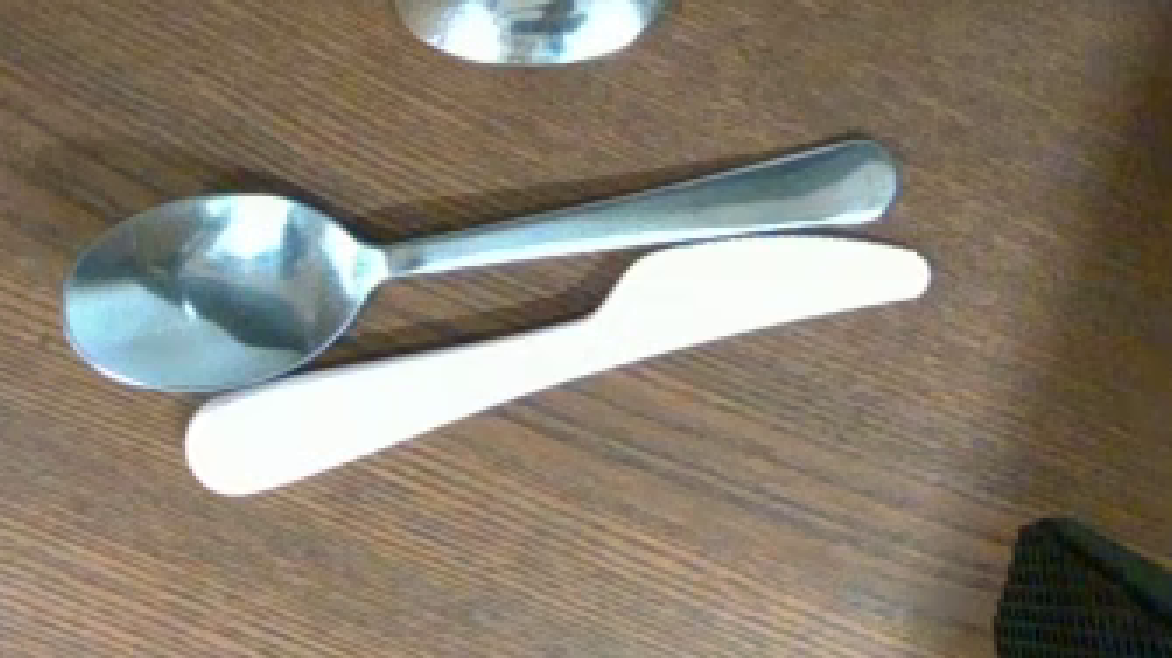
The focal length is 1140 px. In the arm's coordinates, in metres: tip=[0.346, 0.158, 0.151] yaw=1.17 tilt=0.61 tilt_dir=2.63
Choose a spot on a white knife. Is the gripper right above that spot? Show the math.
White knife: at (285, 428)
Spot straight below the gripper: (408, 443)
Gap right in the image ≈ -0.027 m
Gap up in the image ≈ 0.003 m
Image right, in the arm's axes = (cos(yaw), sin(yaw)) = (cos(1.17), sin(1.17)) = (0.390, 0.921)
Image up, in the arm's axes = (-sin(yaw), cos(yaw)) = (-0.921, 0.390)
Move = gap right × image right + gap up × image up = -0.027 × (0.390, 0.921) + 0.003 × (-0.921, 0.390) = (-0.013, -0.024) m
Target = tip + move = (0.346, 0.158) + (-0.013, -0.024) = (0.333, 0.134) m
Distance to move = √((-0.013)² + (-0.024)²) = 0.027 m
Lined up (within 0.02 m)? 0.027 ≥ 0.02, so no
